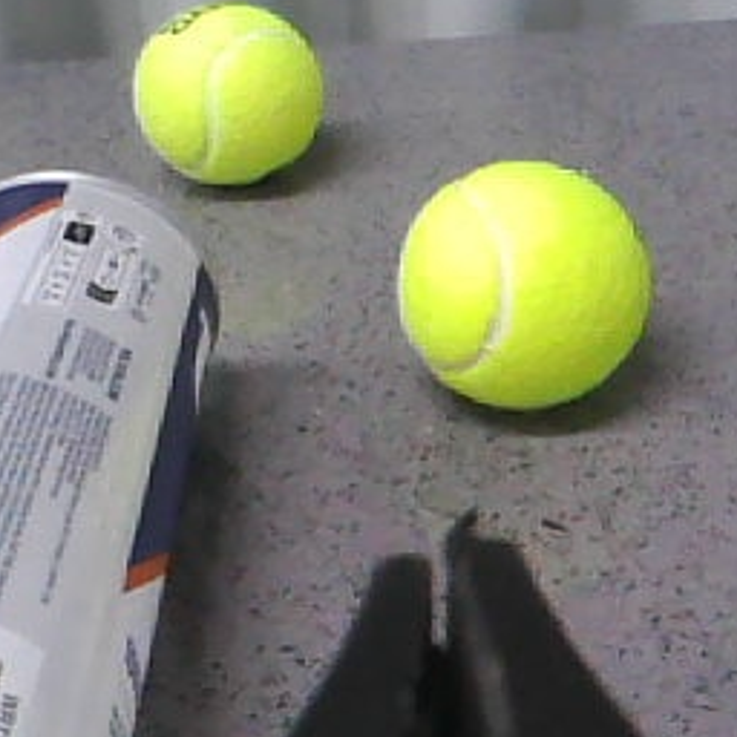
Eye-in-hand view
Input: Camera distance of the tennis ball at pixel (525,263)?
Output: 35 cm
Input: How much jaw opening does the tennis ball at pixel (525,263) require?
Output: 7 cm
